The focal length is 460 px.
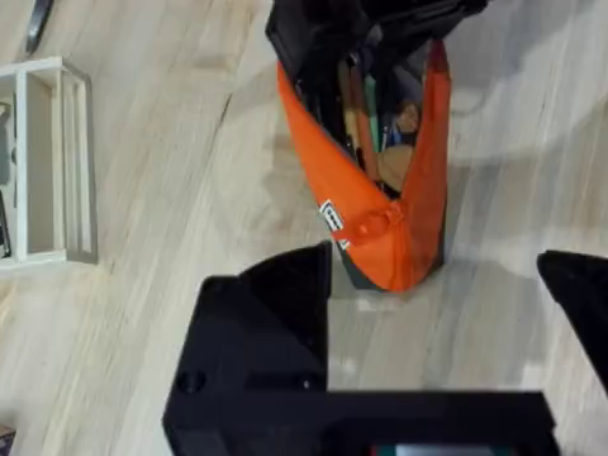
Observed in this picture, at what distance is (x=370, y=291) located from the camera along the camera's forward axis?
1.253 ft

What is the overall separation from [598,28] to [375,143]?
0.747ft

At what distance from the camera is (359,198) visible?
0.997 ft

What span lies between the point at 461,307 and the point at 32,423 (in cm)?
37.9

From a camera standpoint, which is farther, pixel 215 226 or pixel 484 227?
pixel 215 226

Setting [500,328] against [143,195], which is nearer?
[500,328]

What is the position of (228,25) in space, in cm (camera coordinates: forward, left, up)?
(45.0, 7.2, 19.4)

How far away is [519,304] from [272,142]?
0.826 ft

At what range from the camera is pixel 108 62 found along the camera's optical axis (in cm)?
46.5

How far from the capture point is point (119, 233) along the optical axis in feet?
1.41

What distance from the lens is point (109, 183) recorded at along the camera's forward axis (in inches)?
17.36

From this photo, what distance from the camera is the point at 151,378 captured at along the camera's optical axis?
1.312 ft

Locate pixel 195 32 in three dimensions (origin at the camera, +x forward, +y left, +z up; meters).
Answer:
(0.455, 0.104, 0.189)

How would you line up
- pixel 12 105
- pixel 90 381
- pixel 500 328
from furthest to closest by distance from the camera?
1. pixel 12 105
2. pixel 90 381
3. pixel 500 328

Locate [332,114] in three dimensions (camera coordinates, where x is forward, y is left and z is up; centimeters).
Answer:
(37.8, -2.4, 9.3)

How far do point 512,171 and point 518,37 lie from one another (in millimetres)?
124

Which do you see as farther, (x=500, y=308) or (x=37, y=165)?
(x=37, y=165)

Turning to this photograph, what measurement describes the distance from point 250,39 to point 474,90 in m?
0.21

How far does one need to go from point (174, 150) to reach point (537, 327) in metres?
0.35

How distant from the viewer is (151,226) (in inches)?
16.75

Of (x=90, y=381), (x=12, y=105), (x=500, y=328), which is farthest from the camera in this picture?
(x=12, y=105)

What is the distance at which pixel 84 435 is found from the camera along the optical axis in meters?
0.40

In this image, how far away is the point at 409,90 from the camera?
0.37 meters
